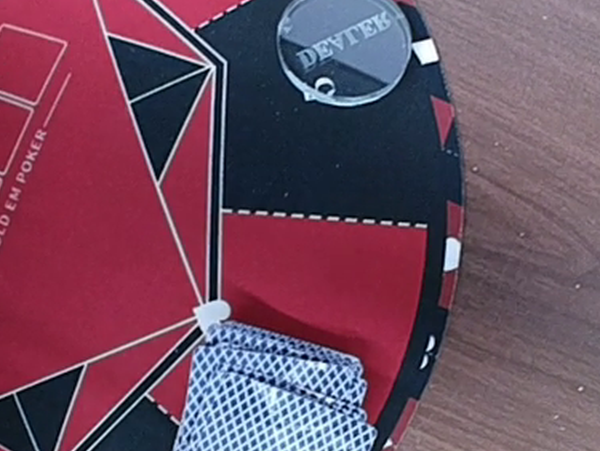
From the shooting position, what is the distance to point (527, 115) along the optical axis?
0.782 feet

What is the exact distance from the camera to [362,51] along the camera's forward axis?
0.23 meters

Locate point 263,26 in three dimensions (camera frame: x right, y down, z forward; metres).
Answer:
(-0.017, -0.093, 0.243)

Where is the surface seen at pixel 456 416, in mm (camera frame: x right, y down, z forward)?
(69, 83, 221)

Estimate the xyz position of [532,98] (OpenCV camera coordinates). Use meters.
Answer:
(0.110, -0.062, 0.239)

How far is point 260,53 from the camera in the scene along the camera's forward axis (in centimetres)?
24.1

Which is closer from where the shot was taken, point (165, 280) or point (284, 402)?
point (284, 402)

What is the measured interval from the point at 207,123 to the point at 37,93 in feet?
0.29

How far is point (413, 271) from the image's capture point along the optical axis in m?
0.23

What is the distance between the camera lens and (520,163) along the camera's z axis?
23.5 cm

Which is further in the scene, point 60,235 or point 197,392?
point 60,235

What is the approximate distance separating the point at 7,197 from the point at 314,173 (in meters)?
0.15

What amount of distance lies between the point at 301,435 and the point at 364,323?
0.06 meters

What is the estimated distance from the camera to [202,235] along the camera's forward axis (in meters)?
0.23

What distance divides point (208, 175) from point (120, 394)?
0.10 meters

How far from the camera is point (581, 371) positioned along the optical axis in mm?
223

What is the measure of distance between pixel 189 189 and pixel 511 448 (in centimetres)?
18.5

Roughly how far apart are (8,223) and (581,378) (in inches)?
10.96

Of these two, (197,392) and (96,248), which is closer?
(197,392)

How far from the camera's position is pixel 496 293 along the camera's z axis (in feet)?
0.75

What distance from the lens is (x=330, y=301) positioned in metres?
0.23
